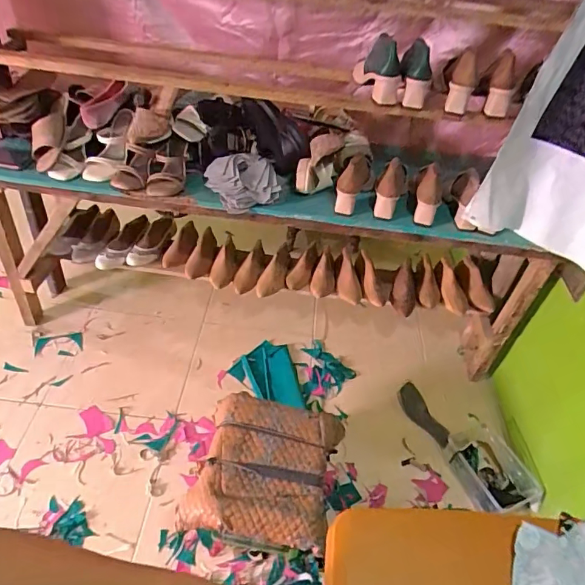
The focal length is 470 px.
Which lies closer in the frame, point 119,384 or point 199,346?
point 119,384

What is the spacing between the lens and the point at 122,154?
124.0 centimetres

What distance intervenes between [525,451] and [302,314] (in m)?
0.85

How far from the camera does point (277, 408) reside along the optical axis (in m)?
1.17

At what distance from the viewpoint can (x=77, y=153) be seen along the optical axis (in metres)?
1.26

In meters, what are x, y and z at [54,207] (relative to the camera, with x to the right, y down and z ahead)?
(-0.720, -0.256, 1.409)

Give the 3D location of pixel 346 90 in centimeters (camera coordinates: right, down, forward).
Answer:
(16.4, -61.0, 140.9)

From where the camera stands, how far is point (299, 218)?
3.934 ft

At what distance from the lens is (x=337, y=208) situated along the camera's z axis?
1.20 meters

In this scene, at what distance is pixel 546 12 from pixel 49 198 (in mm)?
1511

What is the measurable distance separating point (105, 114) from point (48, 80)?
0.19 meters

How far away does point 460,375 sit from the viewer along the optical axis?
1.66m

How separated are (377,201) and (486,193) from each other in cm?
25.7

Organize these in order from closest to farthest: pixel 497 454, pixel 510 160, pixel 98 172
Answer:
pixel 510 160
pixel 98 172
pixel 497 454

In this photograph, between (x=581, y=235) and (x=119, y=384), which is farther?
(x=119, y=384)

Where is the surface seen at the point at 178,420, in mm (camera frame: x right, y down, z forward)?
(-347, 390, 1422)

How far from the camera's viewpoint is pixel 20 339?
5.247 feet

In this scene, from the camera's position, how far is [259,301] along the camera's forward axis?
1.76m

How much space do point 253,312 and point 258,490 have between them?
804mm

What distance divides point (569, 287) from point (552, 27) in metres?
0.73

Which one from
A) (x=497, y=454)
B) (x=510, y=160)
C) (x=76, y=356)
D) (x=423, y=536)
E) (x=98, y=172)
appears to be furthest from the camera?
(x=76, y=356)

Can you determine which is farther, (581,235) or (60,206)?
(60,206)

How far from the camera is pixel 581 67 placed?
1013mm
